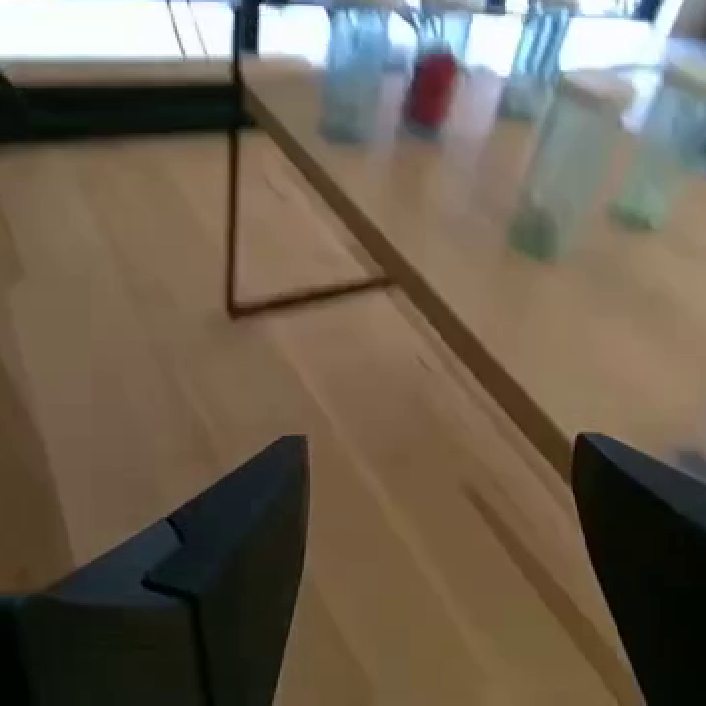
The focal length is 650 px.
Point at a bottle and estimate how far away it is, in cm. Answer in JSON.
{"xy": [699, 88], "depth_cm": 22.8}
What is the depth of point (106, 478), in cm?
30.0
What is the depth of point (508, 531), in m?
0.324
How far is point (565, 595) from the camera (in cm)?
30.3
